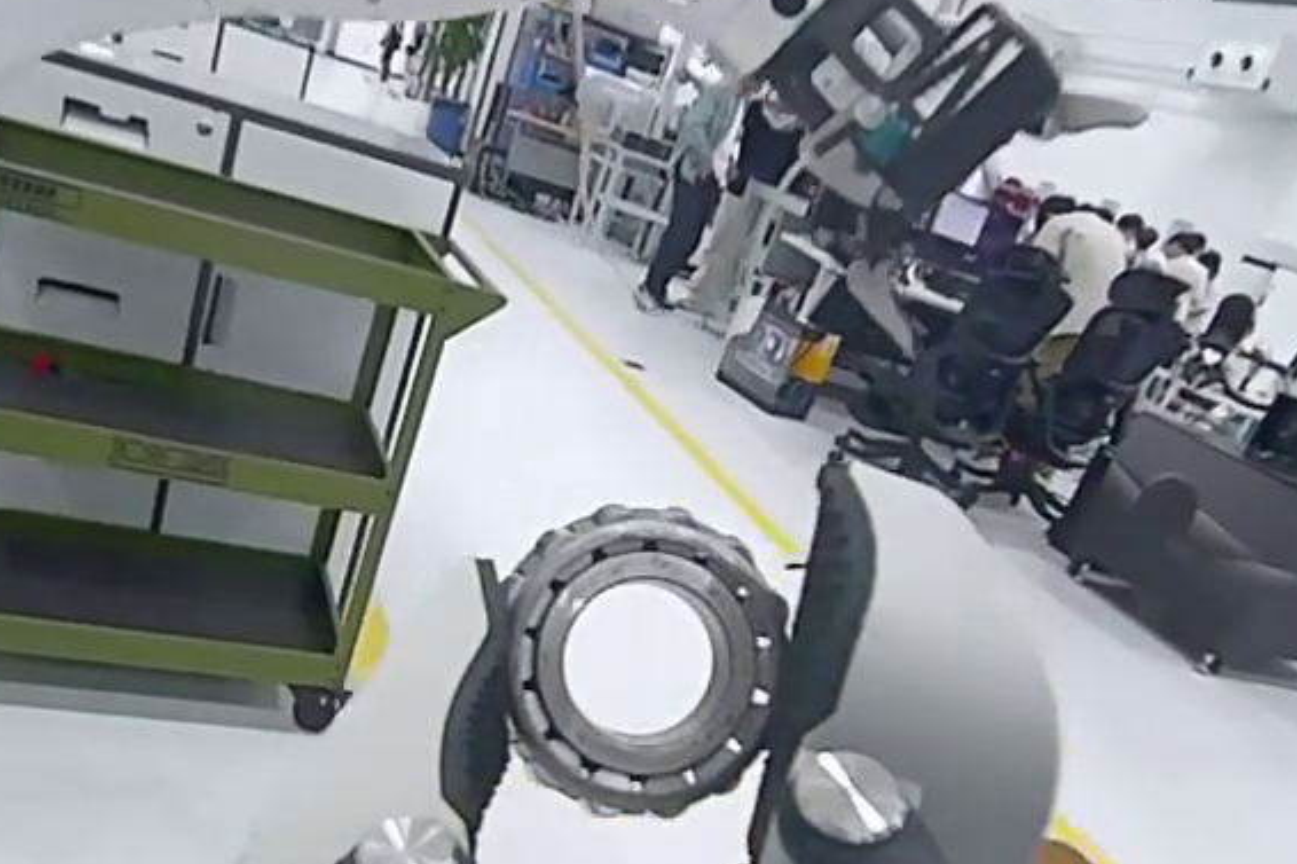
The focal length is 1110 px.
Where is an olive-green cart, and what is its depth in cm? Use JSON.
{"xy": [134, 509], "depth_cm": 188.3}
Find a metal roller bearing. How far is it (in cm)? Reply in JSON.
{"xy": [601, 780], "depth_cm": 12.6}
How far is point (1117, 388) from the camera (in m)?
4.119
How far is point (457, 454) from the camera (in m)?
3.028
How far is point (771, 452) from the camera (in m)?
4.148
